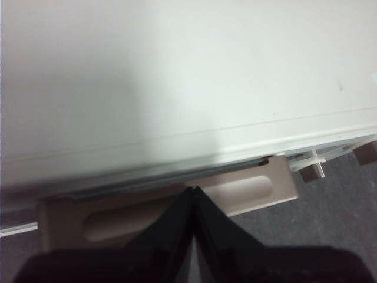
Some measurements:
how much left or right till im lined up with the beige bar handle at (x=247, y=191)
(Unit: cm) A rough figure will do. right: 3 cm
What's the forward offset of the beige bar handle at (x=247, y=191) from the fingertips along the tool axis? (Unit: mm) about 21 mm
